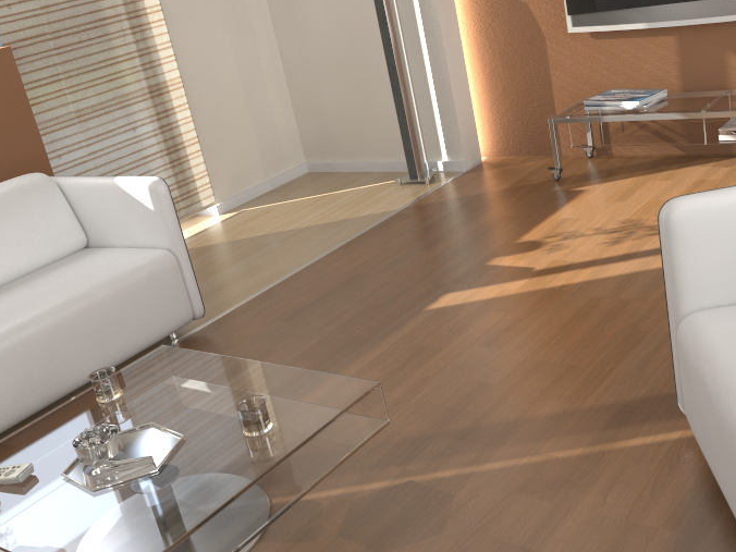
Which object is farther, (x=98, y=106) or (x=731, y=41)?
(x=98, y=106)

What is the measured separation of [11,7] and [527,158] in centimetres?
276

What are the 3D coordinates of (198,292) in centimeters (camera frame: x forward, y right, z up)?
(392, -68, -7)

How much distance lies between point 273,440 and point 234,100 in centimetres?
370

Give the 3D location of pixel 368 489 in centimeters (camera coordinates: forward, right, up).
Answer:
(262, 0, -58)

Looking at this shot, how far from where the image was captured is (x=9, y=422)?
332cm

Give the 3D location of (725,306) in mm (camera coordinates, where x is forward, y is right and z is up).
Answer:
(2353, 882, -75)

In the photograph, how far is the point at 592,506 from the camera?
2.33 metres

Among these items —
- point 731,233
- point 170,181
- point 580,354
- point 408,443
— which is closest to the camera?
point 731,233

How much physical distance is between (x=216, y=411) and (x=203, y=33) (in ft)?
11.3

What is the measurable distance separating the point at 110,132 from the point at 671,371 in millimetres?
3308

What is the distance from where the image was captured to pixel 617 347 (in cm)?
307

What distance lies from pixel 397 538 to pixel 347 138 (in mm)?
3838

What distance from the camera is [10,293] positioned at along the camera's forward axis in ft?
12.3

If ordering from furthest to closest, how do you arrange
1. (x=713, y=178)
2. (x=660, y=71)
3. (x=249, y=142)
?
(x=249, y=142) → (x=660, y=71) → (x=713, y=178)

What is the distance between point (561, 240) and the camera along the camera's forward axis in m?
4.10

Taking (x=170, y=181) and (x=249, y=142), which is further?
(x=249, y=142)

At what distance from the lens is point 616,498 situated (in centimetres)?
234

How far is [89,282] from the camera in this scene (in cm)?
362

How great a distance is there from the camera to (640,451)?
8.23 feet

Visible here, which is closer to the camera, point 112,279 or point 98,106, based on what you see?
point 112,279

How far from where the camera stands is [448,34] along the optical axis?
5.24 metres

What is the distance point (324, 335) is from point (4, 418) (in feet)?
3.80
